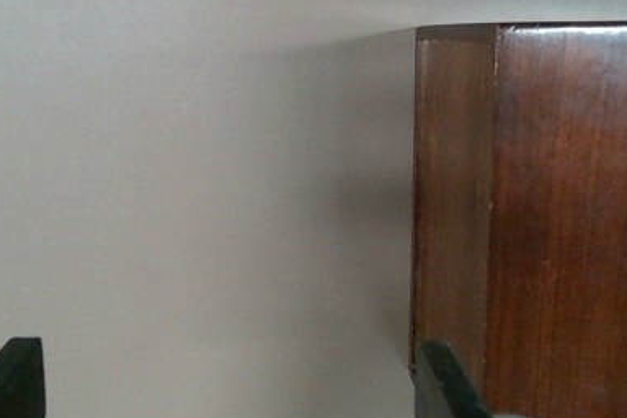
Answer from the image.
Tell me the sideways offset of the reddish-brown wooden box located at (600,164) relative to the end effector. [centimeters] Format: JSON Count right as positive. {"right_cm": 21.7}
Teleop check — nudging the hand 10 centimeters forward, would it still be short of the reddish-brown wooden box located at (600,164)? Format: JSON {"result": true}
